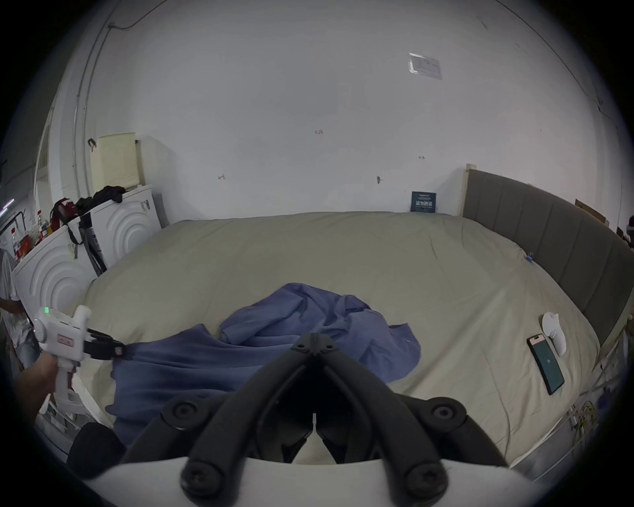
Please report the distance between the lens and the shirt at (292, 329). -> 33.1 cm
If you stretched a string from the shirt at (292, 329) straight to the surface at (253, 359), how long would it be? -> 9.2 cm
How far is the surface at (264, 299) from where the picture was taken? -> 41.9 cm
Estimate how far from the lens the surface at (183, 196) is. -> 112.8 cm
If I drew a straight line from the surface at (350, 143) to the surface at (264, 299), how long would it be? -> 94.3 cm
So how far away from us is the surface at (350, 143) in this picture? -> 93.2 cm
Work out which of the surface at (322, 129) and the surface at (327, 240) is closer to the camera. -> the surface at (327, 240)
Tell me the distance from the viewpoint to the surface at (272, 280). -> 49.2 cm
